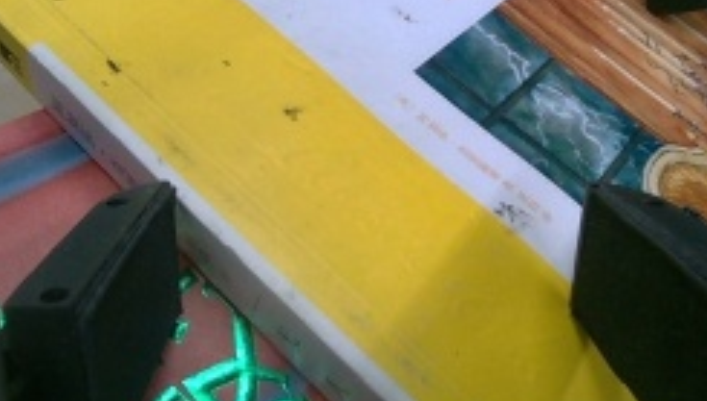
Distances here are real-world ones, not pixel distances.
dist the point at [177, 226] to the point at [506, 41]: 3.3 inches
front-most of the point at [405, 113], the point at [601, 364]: the point at [601, 364]
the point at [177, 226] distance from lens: 4.0 inches
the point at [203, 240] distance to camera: 3.9 inches
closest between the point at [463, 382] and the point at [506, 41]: the point at [463, 382]
